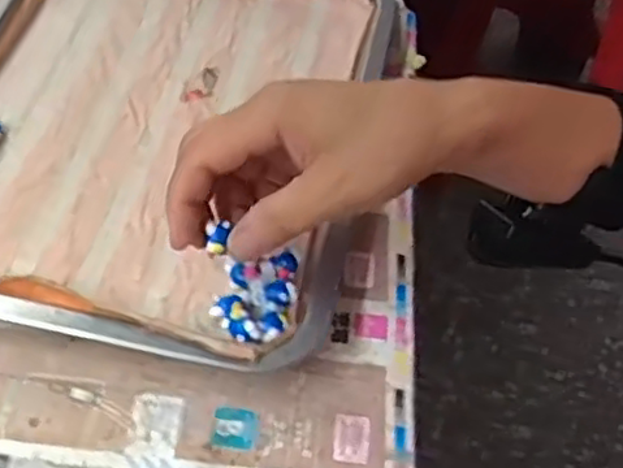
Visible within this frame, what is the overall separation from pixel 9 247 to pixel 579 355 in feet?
3.133

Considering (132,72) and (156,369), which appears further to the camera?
(132,72)

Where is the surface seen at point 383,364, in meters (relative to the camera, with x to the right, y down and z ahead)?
(0.035, 0.065, 0.399)

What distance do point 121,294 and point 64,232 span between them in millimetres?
56

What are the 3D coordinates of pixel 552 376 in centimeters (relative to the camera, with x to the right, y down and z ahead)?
(34.4, 20.5, 117.3)

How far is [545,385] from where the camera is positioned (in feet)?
3.813

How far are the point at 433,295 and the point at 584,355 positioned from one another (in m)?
0.229

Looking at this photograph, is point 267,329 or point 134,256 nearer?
point 267,329

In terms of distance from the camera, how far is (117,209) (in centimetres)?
44.6

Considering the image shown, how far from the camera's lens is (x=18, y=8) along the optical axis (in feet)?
1.749

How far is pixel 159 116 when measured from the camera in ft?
1.625

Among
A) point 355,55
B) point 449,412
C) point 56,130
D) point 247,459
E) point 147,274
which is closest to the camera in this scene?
point 247,459

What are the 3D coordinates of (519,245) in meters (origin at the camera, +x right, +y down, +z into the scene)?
(0.112, 0.006, 0.439)

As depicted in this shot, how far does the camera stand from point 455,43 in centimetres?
145.1

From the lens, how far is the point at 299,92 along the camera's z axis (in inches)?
13.94

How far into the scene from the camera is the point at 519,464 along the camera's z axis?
109.2 centimetres

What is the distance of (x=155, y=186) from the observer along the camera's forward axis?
45.8cm

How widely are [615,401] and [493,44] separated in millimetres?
651

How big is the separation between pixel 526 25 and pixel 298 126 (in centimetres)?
116.1

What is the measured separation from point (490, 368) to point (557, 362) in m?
0.097

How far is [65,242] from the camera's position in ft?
1.417

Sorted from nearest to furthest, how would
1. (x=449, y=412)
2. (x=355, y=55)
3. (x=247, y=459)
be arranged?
(x=247, y=459)
(x=355, y=55)
(x=449, y=412)

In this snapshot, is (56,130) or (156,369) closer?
(156,369)
